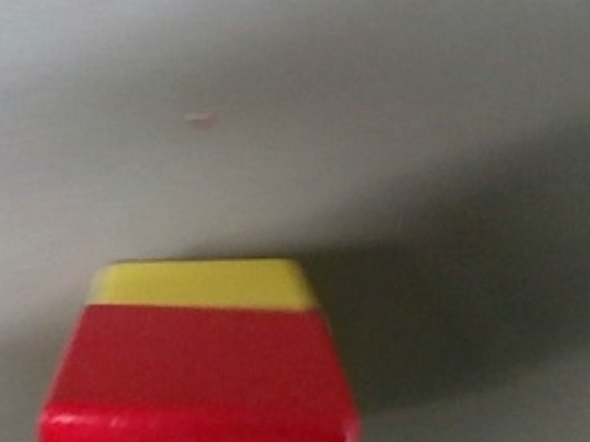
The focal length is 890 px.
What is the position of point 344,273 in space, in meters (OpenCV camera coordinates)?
(0.012, 0.013, 0.236)

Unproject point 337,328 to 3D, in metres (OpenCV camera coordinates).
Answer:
(0.010, 0.028, 0.240)

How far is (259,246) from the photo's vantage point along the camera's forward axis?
9.11 inches

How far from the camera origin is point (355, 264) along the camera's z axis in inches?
9.30

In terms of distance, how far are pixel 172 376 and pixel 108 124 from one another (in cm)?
8.8

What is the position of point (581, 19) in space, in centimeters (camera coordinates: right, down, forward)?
(7.0, -5.0, 22.7)

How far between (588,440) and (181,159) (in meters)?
0.14

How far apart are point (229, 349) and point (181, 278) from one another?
0.179ft

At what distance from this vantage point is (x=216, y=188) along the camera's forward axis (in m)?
0.23

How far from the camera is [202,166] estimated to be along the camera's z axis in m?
0.22

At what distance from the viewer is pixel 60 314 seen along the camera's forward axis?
0.23m

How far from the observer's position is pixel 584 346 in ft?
0.82

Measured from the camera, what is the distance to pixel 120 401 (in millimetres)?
140

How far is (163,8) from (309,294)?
83 mm

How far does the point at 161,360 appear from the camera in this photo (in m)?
0.16

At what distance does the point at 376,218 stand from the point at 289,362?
8.0 cm

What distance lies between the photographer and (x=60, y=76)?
21.3 cm
